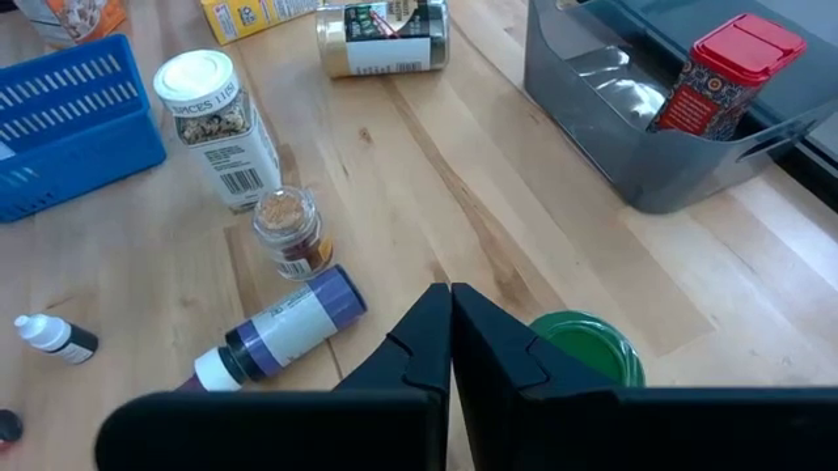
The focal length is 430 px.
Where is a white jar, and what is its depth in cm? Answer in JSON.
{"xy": [219, 124], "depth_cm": 25.2}
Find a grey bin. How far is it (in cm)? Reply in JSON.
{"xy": [609, 83], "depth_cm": 38.1}
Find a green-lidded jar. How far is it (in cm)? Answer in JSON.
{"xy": [585, 338], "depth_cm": 15.2}
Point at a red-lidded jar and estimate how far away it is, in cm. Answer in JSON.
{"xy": [746, 51], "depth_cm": 26.6}
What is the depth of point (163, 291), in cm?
28.7
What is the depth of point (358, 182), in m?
0.332
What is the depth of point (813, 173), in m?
0.306
